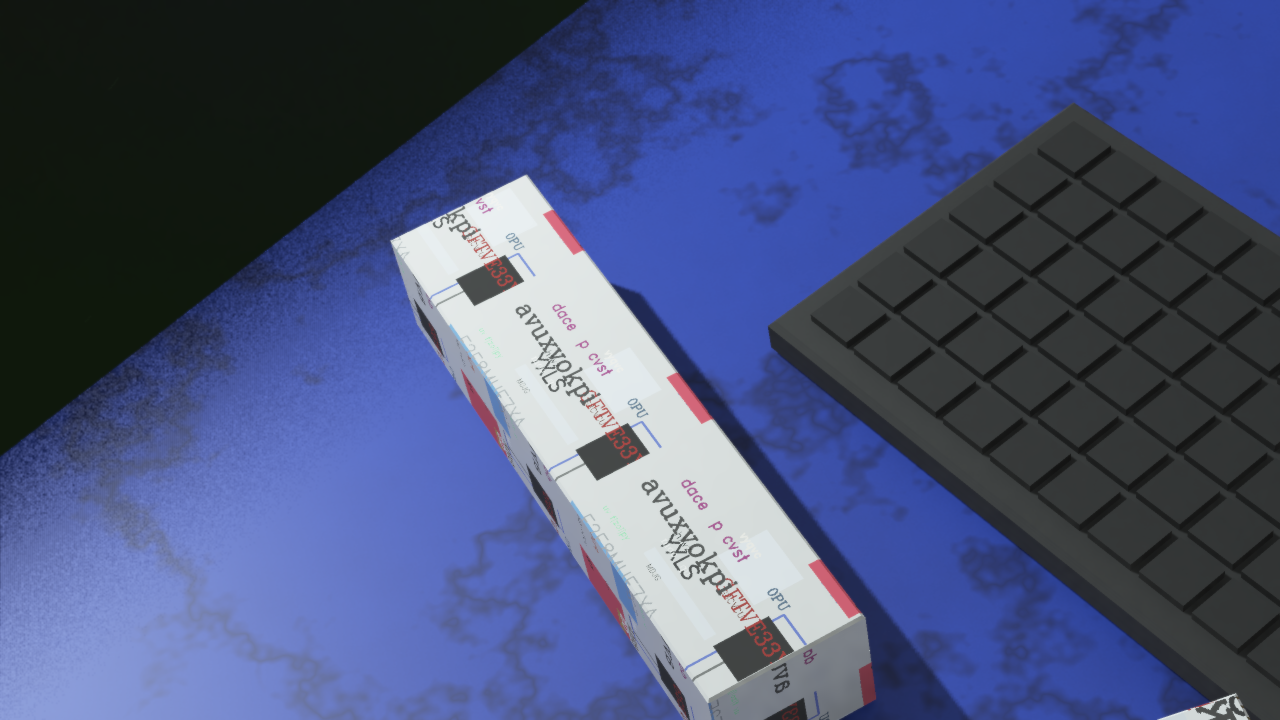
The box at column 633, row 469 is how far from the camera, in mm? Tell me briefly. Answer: 696 millimetres from the camera.
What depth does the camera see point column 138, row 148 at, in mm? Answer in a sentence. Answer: I'd estimate 1243 millimetres.
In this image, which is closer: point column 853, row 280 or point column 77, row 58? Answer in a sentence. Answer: The closer one is point column 853, row 280.
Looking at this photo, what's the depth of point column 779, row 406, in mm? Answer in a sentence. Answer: The camera is 755 millimetres from point column 779, row 406.
